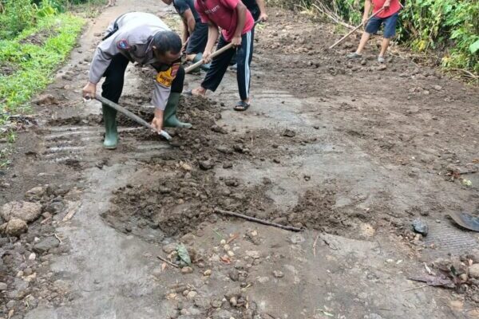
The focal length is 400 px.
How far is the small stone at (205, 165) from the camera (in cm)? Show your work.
Opposite edges: (198, 165), (214, 164)
True span ≈ 12.8 cm
Span in pixels = √((214 - 198)² + (165 - 164)²) = 16 px
Distance from the camera = focal length × true span / span in pixels = 400 × 12.8 / 16 = 320.0 cm
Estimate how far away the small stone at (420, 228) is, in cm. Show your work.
Opposite edges: (421, 220), (421, 235)
True span ≈ 10.1 cm
Span in pixels = 235 - 220 = 15 px
Distance from the camera = focal length × true span / span in pixels = 400 × 10.1 / 15 = 269.3 cm
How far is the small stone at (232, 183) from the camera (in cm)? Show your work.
Opposite edges: (224, 182), (238, 182)
True span ≈ 10.9 cm
Span in pixels = 238 - 224 = 14 px
Distance from the camera = focal length × true span / span in pixels = 400 × 10.9 / 14 = 311.4 cm
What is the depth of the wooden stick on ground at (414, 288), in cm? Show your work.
Opposite edges: (403, 291), (426, 285)
True span ≈ 13.2 cm
Span in pixels = √((426 - 403)² + (291 - 285)²) = 24 px
Distance from the camera = focal length × true span / span in pixels = 400 × 13.2 / 24 = 220.0 cm
